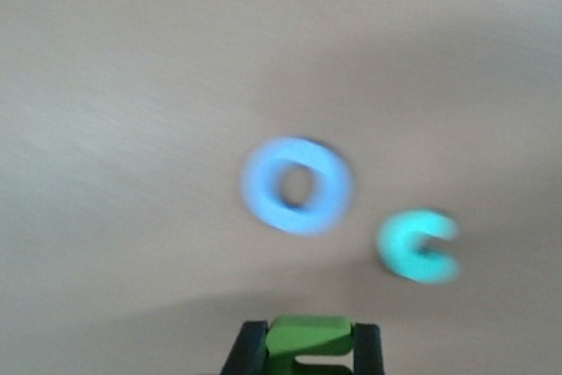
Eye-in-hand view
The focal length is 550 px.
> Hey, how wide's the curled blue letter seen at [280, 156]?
3.9 centimetres
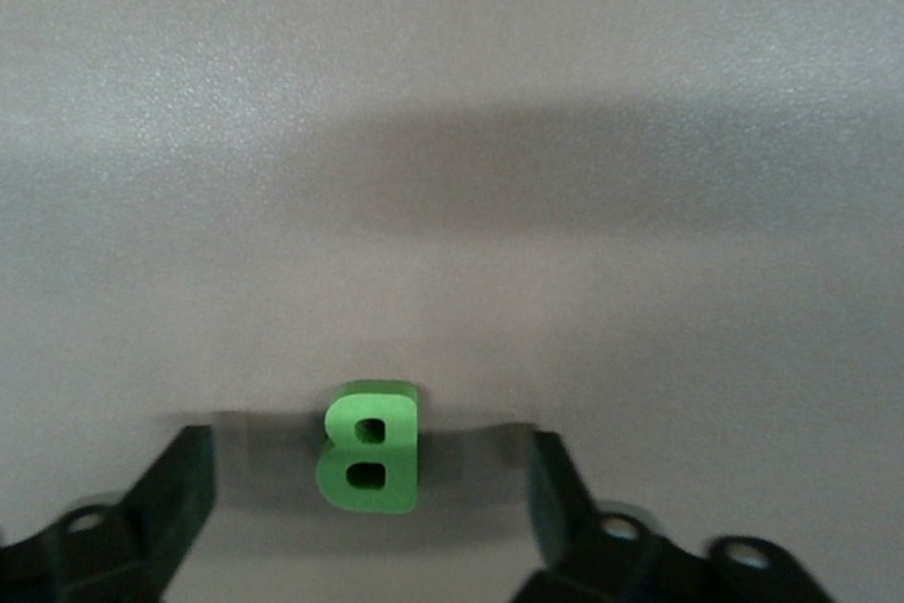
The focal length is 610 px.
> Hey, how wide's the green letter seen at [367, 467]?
2.2 centimetres
